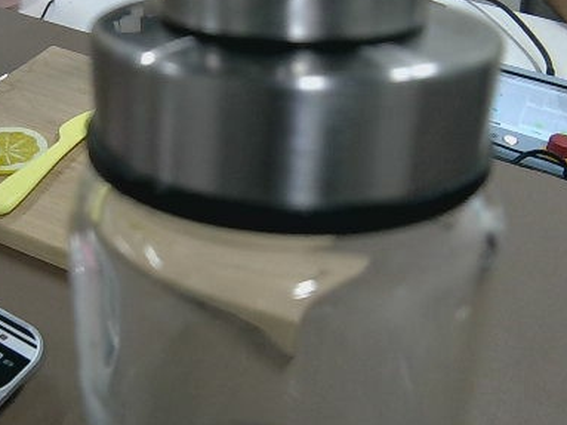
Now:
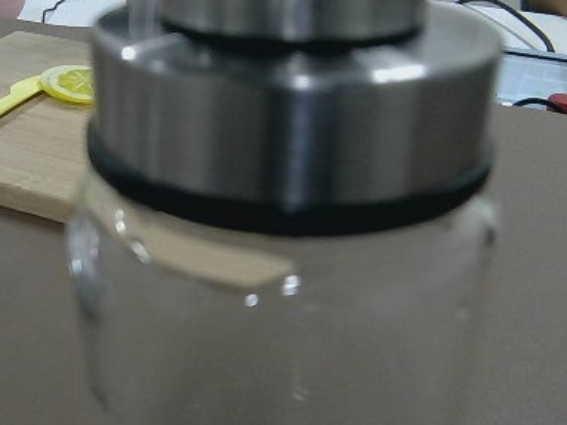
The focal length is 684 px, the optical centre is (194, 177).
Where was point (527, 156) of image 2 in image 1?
[537, 232]
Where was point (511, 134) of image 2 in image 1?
[522, 203]
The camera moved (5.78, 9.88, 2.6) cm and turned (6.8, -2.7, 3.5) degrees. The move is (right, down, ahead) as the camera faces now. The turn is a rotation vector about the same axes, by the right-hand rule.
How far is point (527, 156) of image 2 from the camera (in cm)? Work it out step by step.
Match in image 1: (537, 232)
Lens distortion: small
Without the rotation = (537, 232) rotated by (-6.8, 2.7, -3.5) degrees = (589, 294)
Disparity in y = 294 - 156 = 138 px
Pixels from centre = 294 - 177 = 117 px
Depth = (focal length * move down - pixels from centre * move ahead) / disparity = (684 * 9.88 - 117 * 2.6) / 138 = (6757.92 - 304.2) / 138 = 6453.72 / 138 = 46.8 cm
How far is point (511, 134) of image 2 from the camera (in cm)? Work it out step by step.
Match in image 1: (522, 203)
Lens distortion: small
Without the rotation = (522, 203) rotated by (-6.8, 2.7, -3.5) degrees = (570, 265)
Disparity in y = 265 - 134 = 131 px
Pixels from centre = 265 - 177 = 88 px
Depth = (focal length * move down - pixels from centre * move ahead) / disparity = (684 * 9.88 - 88 * 2.6) / 131 = (6757.92 - 228.8) / 131 = 6529.12 / 131 = 49.8 cm
